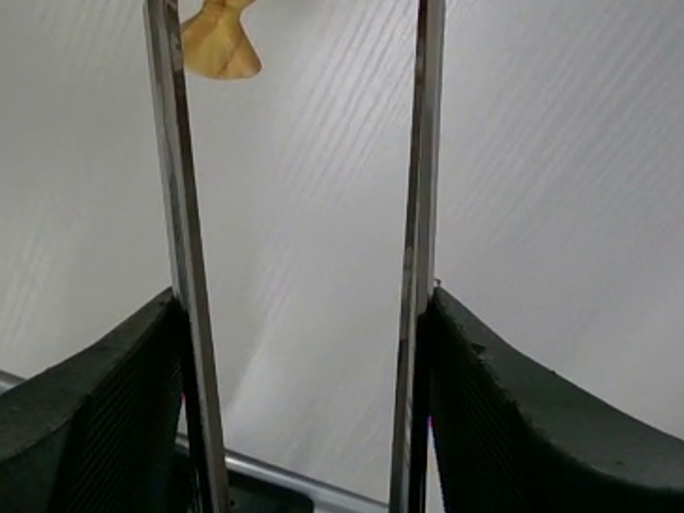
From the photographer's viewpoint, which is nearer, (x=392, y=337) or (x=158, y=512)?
(x=158, y=512)

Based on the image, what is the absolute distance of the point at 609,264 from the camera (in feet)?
1.095

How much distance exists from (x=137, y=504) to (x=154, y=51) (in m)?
0.207

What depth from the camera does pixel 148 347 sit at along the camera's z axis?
108 mm

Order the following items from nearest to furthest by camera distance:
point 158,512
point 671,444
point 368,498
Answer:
point 671,444
point 158,512
point 368,498

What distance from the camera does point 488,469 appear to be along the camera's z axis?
91 millimetres

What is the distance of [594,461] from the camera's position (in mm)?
70

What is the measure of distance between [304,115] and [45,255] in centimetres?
14.2

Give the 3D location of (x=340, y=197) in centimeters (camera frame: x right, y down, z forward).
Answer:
(-0.1, -2.6, 31.4)

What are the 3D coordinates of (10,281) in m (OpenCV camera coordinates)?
(-0.158, 0.012, 0.347)

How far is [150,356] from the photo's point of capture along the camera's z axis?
0.108 m

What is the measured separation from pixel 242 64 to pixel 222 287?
5.87 inches

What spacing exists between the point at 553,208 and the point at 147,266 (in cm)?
18.4

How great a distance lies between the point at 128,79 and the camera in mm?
282

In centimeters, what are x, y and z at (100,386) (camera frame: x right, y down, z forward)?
(-3.0, 1.6, 9.2)

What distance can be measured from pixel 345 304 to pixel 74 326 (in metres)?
0.136

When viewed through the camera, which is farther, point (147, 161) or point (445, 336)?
point (147, 161)

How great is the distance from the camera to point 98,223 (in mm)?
325

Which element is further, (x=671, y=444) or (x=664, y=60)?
(x=664, y=60)

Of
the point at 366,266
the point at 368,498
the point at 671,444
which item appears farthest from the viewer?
the point at 368,498

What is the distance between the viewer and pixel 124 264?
33.9cm

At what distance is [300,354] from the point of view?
0.372 metres

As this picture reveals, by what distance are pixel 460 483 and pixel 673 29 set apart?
0.222 metres
